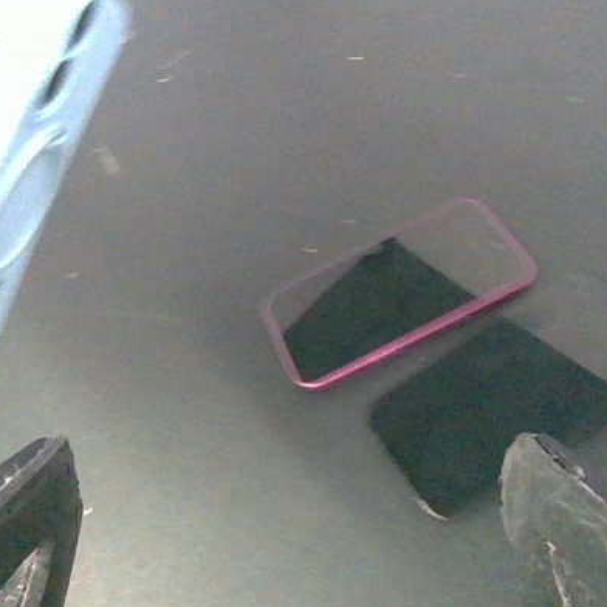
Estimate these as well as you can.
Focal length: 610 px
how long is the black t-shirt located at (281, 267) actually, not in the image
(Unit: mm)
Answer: Not found
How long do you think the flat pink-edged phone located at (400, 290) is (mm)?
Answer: 157mm
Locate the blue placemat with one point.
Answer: Can't see any blue placemat
